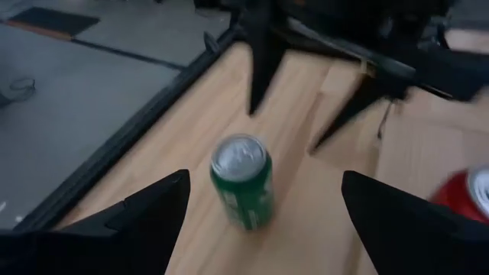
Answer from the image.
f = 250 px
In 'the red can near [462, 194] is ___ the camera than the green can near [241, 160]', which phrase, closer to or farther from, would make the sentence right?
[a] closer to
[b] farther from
a
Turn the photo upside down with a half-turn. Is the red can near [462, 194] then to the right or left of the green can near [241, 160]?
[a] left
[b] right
a
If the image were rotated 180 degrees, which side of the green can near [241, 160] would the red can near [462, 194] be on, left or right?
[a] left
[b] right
a
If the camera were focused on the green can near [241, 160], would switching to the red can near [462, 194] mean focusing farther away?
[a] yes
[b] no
b
